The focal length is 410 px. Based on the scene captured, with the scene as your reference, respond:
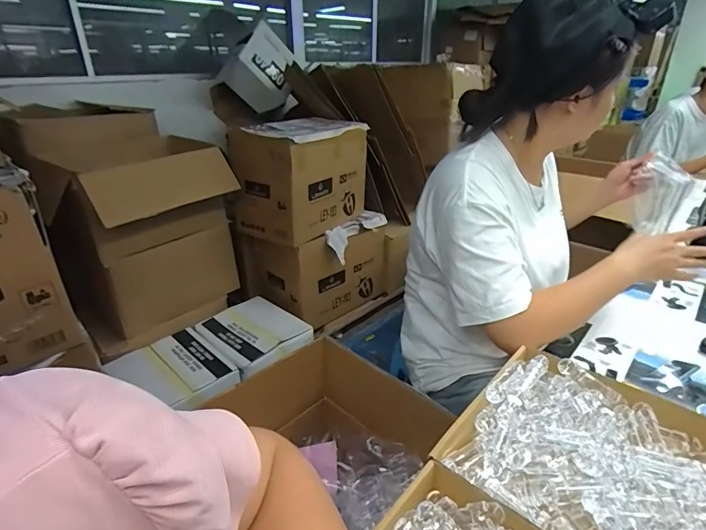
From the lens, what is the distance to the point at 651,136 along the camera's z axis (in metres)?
1.894

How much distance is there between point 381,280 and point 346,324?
0.296 m

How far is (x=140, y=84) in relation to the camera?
230.9cm

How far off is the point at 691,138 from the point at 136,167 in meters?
2.400

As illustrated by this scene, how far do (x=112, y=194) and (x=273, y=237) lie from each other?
2.074 feet

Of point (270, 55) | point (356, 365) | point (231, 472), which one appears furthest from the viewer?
point (270, 55)

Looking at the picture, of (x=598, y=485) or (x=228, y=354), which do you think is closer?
(x=598, y=485)

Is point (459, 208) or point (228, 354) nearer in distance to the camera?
point (459, 208)

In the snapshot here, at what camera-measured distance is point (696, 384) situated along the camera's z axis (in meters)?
0.617

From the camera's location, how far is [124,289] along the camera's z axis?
1578 mm

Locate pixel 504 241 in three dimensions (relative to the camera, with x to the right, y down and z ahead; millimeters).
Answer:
(252, -39, 682)

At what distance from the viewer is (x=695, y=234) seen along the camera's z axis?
2.324 feet

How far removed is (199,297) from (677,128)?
2290 mm

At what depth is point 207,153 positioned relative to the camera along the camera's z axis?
157.4cm

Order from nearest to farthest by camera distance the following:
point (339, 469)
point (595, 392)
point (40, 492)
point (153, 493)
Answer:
point (40, 492) < point (153, 493) < point (595, 392) < point (339, 469)

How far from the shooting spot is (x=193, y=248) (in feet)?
5.607

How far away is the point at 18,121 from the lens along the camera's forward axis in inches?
61.50

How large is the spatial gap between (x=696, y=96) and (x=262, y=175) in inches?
77.34

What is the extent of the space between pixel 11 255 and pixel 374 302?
1.534 meters

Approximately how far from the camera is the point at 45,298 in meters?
1.026

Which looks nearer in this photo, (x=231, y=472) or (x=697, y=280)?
(x=231, y=472)

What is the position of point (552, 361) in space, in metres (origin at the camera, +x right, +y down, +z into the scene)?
(0.283, 0.137, 0.580)

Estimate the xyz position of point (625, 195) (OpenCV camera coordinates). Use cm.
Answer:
(63.1, -16.2, 94.8)
